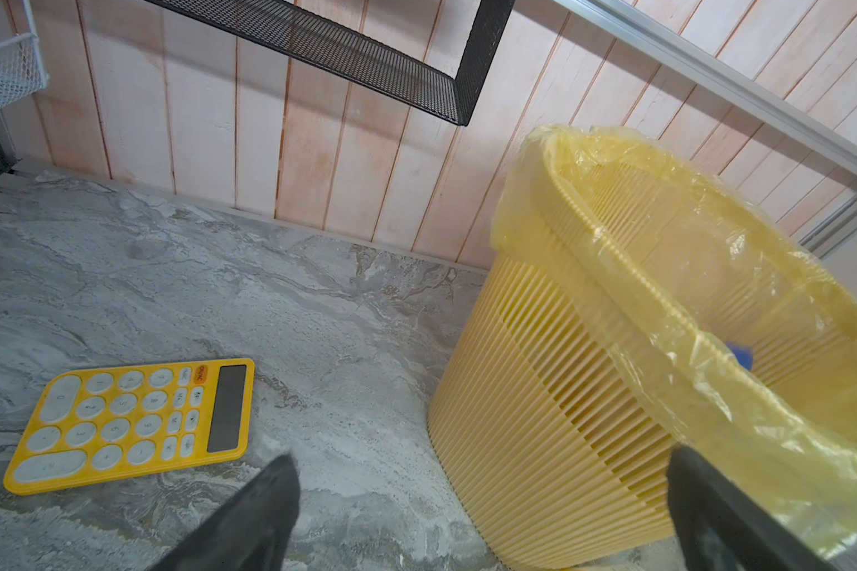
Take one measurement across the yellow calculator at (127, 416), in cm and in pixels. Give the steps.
True span ≈ 8.8 cm
Edges: (119, 367), (137, 475)
Span in pixels = √((137 - 119)² + (475 - 367)²) = 109 px
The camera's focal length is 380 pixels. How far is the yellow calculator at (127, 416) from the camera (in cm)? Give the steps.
Depth = focal length · true span / span in pixels = 380 · 8.8 / 109 = 30.7 cm
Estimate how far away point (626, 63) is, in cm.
46.4
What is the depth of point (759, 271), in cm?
33.1
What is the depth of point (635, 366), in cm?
17.1
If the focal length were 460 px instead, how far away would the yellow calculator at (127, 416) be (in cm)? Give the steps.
Depth = focal length · true span / span in pixels = 460 · 8.8 / 109 = 37.1 cm
